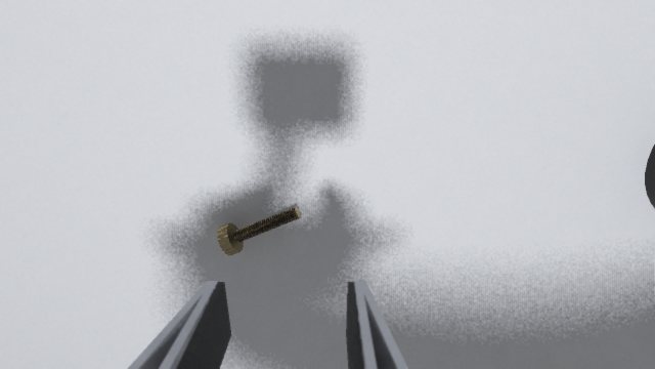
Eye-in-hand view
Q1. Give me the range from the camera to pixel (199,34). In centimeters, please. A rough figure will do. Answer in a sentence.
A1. In this image, the depth of pixel (199,34) is roughly 17 cm.

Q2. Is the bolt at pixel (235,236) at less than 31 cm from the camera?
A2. Yep

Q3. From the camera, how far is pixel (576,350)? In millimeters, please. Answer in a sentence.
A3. Measured from the camera, pixel (576,350) is 252 mm away.

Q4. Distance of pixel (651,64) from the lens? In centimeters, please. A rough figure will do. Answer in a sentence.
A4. Seen from the camera, pixel (651,64) lies at a depth of 18 cm.

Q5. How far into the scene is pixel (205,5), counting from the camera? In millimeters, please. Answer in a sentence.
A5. The estimated depth of pixel (205,5) from the camera is 169 mm.

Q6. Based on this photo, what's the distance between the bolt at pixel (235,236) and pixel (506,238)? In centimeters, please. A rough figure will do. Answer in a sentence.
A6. The vector from the bolt at pixel (235,236) to pixel (506,238) has a length of 18 cm.

